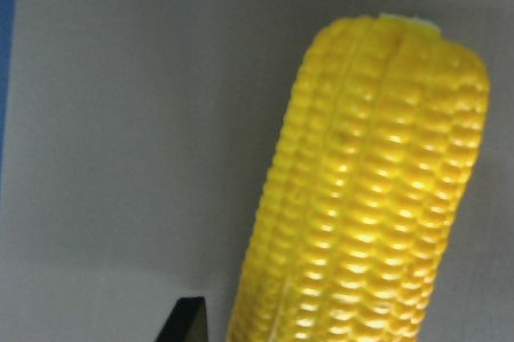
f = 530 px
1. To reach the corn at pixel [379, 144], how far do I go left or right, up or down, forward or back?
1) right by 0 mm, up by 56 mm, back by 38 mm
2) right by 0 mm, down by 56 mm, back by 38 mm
1
